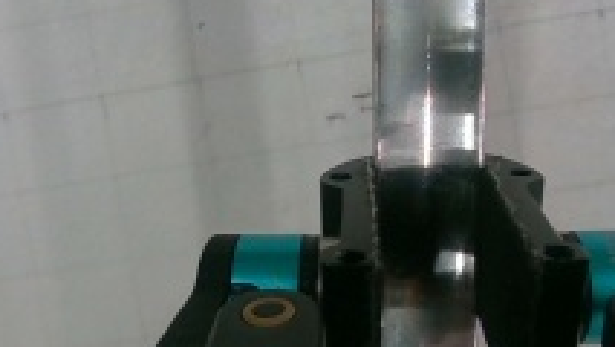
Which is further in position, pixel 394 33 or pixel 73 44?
pixel 73 44

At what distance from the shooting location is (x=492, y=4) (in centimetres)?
14.0

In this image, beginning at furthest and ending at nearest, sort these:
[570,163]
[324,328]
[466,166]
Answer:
[570,163], [466,166], [324,328]

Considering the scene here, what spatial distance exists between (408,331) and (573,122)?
70 mm

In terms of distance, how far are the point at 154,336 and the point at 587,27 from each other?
0.124 metres

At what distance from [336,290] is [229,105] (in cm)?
8.3

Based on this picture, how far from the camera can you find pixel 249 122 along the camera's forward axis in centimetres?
14.7

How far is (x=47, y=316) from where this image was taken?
15.5cm

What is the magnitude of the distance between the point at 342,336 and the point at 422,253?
0.029 meters

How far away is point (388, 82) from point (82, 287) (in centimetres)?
9.6

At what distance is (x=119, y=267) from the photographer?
153 millimetres

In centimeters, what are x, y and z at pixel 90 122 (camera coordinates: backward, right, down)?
(-15.2, -5.0, -1.2)

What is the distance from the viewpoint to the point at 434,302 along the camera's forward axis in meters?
0.099

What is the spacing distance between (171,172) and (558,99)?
9.1 cm

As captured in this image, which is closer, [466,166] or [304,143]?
[466,166]

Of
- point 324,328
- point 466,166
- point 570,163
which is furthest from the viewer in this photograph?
point 570,163

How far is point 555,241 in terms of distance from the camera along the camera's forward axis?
2.95 inches

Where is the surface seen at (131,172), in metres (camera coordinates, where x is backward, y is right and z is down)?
(-0.151, -0.041, 0.000)

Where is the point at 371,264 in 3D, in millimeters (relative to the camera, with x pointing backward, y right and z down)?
(-72, 8, 11)

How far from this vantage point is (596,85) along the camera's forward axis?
0.451ft

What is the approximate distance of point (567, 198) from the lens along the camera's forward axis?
13.9cm

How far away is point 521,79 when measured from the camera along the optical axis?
139mm

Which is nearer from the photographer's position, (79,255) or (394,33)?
(394,33)
